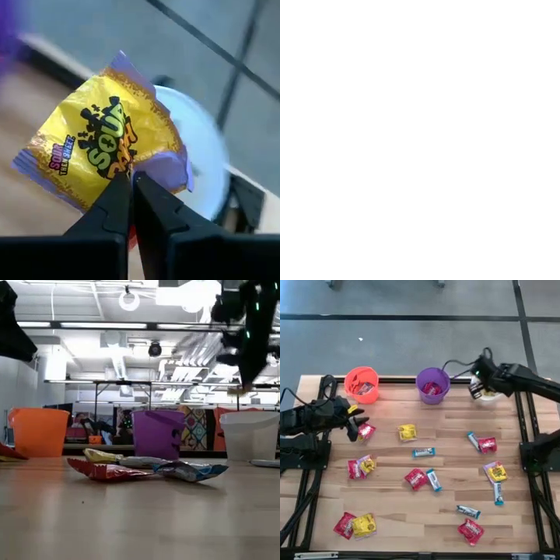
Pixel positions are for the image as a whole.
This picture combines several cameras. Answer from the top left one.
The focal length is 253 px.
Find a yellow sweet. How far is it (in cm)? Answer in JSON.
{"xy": [96, 148], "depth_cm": 11.1}
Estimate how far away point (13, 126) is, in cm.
31.0
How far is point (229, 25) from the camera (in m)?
1.88
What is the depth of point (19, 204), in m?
0.29
